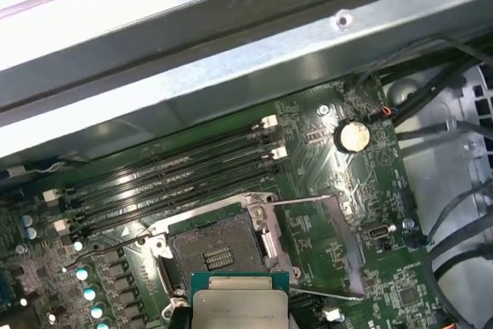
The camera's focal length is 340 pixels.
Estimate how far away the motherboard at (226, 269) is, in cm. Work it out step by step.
Actual span ~ 28.1 cm
Edges: (38, 319), (417, 219)
Span in pixels = sqrt((417 - 38)**2 + (319 - 219)**2) = 392 px
Distance = focal length * actual span / span in pixels = 340 * 28.1 / 392 = 24.4 cm
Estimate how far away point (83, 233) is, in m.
0.23
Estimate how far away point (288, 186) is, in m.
0.23
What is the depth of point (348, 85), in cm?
22.8
